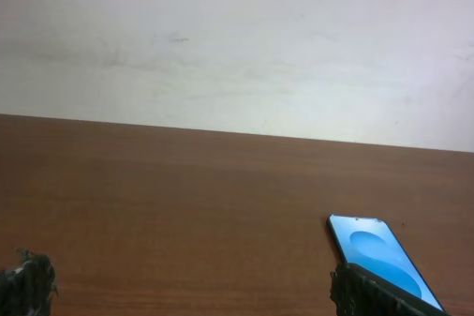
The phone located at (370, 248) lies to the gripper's right.
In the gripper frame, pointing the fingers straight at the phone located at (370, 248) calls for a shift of 0.199 m to the right and 0.164 m down.
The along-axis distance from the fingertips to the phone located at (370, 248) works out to 0.205 m.
